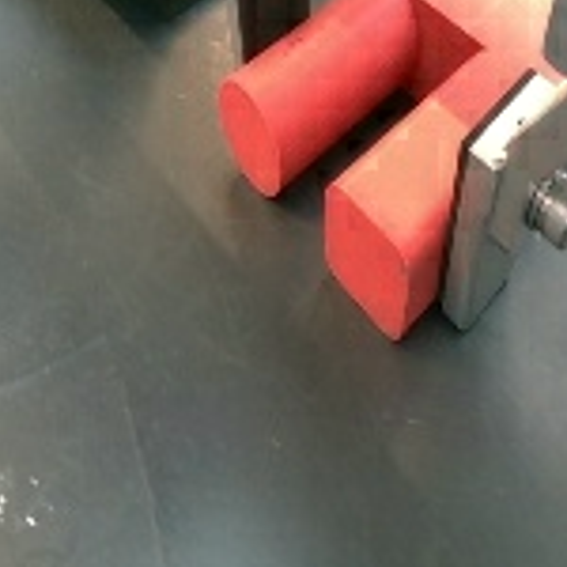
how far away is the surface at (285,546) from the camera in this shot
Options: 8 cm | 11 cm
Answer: 11 cm
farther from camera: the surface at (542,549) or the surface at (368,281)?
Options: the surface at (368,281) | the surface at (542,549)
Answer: the surface at (368,281)
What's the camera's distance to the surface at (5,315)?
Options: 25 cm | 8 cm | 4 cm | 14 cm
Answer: 14 cm
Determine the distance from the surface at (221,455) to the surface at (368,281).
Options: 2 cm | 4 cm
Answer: 4 cm
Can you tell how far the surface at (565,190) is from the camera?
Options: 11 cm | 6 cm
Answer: 11 cm
